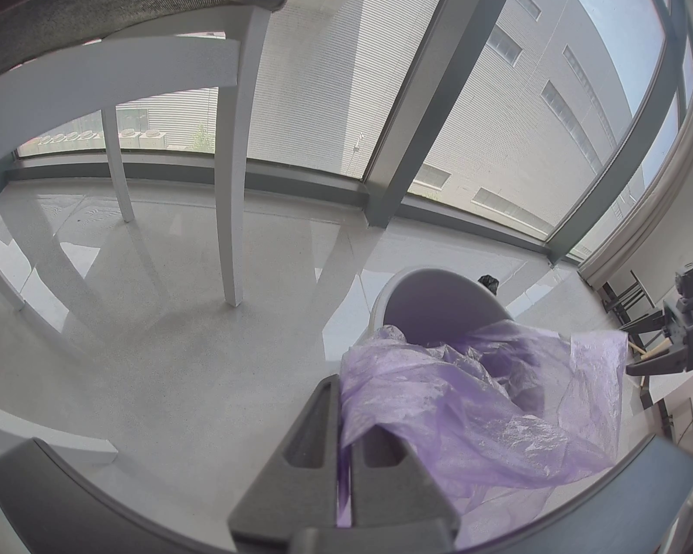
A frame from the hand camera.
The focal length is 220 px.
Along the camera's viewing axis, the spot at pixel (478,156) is 0.72 meters out.
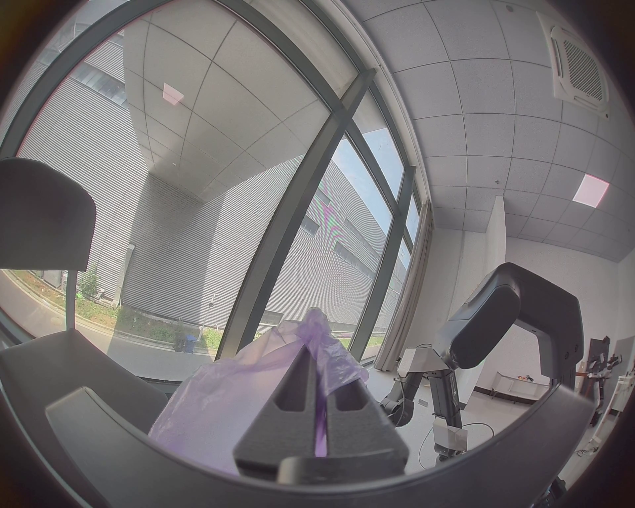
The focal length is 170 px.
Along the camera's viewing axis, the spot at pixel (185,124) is 0.48 meters out.
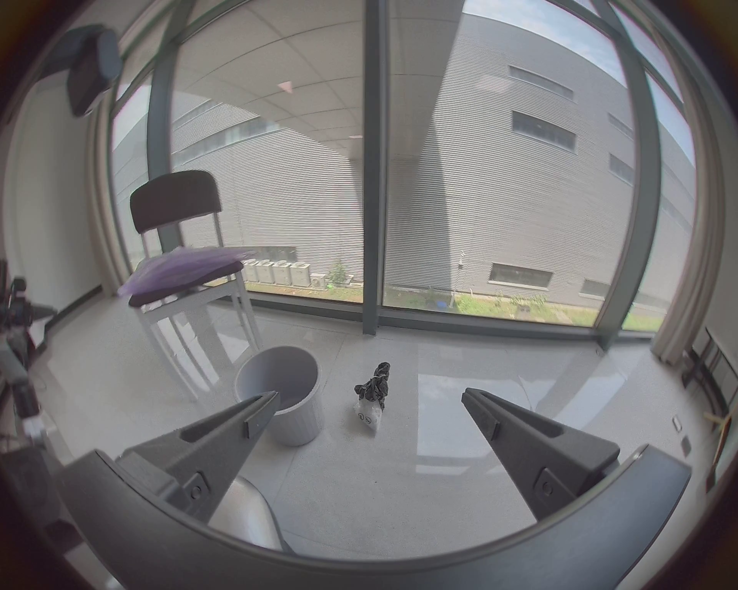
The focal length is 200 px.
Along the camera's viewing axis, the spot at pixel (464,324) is 0.93 meters out.
